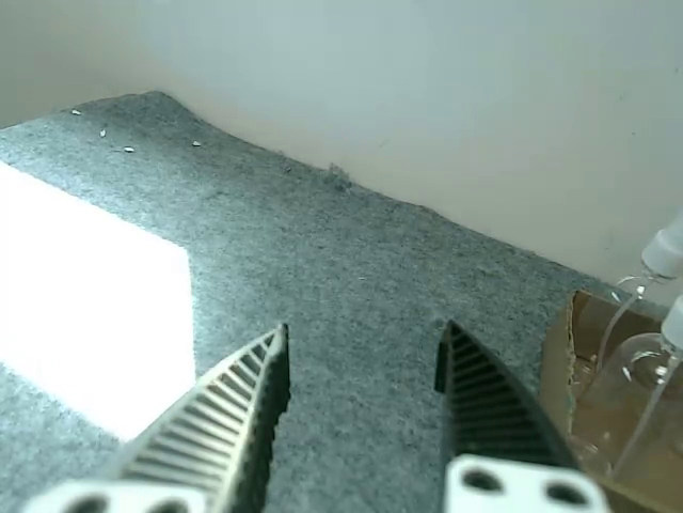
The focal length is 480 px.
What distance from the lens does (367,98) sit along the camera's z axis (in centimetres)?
47.8

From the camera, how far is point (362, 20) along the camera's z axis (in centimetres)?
44.4

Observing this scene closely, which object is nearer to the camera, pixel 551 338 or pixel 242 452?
pixel 242 452

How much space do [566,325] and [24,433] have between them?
32.0 cm

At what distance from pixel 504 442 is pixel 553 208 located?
0.417 m

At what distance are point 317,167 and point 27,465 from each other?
389 mm

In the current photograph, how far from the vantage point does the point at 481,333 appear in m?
0.367

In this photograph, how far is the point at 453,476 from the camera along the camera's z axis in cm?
7.4

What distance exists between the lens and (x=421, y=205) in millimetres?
509

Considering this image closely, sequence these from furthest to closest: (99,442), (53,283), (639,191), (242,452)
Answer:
(639,191) > (53,283) > (99,442) > (242,452)

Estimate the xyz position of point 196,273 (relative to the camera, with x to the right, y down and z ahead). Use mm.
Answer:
(-107, 10, 360)

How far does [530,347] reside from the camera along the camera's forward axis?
1.198ft

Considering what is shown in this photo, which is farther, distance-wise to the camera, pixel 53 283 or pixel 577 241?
pixel 577 241

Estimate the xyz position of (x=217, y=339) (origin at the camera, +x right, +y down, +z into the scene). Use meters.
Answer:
(-0.080, 0.052, 0.313)

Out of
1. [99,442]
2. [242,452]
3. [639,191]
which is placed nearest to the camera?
[242,452]

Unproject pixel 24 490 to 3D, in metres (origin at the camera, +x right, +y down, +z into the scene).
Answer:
(-0.144, 0.105, 0.219)

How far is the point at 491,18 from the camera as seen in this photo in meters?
0.401

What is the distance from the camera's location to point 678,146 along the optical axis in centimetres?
39.0

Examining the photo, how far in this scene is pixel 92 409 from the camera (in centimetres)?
25.7

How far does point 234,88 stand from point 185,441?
50.9 centimetres

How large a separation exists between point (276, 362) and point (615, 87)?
0.398 metres

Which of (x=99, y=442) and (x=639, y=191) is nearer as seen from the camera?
(x=99, y=442)

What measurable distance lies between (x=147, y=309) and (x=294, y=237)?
142 mm
